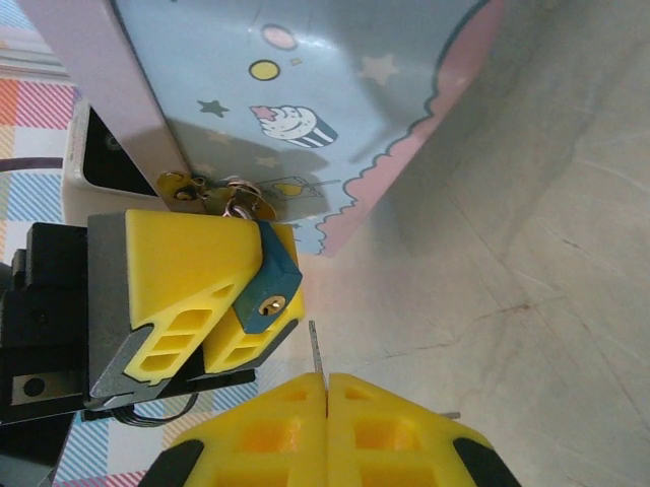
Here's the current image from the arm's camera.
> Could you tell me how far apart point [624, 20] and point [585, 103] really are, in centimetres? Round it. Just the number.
2
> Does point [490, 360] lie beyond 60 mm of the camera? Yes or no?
yes
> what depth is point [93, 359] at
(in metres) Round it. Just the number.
0.12
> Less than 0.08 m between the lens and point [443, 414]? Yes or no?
no
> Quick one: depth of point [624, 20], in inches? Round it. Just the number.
4
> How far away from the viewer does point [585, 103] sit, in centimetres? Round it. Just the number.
10
